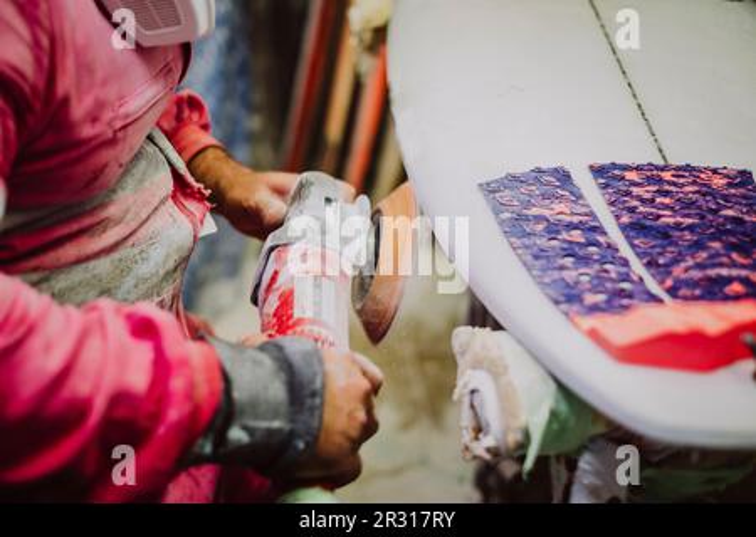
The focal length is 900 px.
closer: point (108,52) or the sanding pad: point (108,52)
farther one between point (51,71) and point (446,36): point (446,36)
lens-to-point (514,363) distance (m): 0.767
